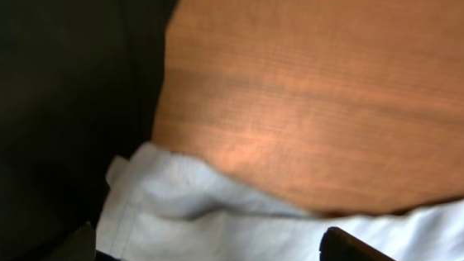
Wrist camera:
Prompt: How far does the hand need to go straight ahead to be even with the large black garment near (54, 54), in cm? Format: JSON
Response: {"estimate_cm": 7.2}

Prompt: If I wanted my jaws lined up with the pale blue cloth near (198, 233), how far would I slide sideways, in cm? Format: JSON Use signs: + is left.
Response: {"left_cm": 0.5}

Prompt: How far should I advance the hand so its fingertips are level with the pale blue cloth, in cm? Format: JSON
Response: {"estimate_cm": 3.9}

Prompt: Should the arm shift up or down, in the image from its camera, to be aimed at the large black garment? Format: JSON
Response: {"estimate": "up"}

Prompt: For alignment with the large black garment, is a rightward move of the end effector required? Format: JSON
Response: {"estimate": false}

